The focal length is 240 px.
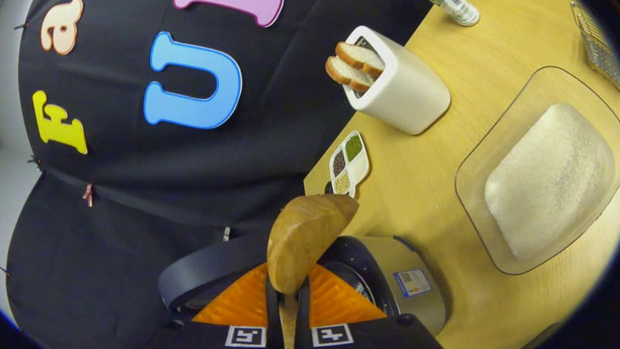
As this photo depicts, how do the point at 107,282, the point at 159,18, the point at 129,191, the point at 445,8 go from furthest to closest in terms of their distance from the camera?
the point at 129,191
the point at 107,282
the point at 159,18
the point at 445,8

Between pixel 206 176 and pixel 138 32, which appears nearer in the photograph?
pixel 138 32

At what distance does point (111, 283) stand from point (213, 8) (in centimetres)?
114.6

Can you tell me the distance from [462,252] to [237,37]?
70.7 centimetres

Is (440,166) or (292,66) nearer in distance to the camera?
(440,166)

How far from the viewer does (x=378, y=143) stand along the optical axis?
0.552 metres

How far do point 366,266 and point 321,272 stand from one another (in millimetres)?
162

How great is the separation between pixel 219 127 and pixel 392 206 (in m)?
0.563

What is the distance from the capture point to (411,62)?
0.322 meters

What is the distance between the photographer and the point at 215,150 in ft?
2.484

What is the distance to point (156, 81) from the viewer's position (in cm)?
53.0

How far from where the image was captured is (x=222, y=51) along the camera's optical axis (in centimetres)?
51.6

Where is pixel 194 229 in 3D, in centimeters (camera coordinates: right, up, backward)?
(-52.2, -29.8, -97.9)

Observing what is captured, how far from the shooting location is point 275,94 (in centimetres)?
64.4

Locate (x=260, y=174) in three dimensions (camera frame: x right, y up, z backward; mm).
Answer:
(-178, -3, -842)

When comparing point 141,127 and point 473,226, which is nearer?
point 473,226

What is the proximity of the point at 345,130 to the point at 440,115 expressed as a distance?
0.360 metres

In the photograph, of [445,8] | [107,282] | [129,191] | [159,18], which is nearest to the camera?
[445,8]

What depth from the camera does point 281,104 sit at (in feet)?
2.208

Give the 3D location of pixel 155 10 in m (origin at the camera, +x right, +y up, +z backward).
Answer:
(-0.390, 0.483, -0.371)

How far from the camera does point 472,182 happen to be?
0.297m

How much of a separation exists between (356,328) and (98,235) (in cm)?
114.5

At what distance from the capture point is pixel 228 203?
94.9cm
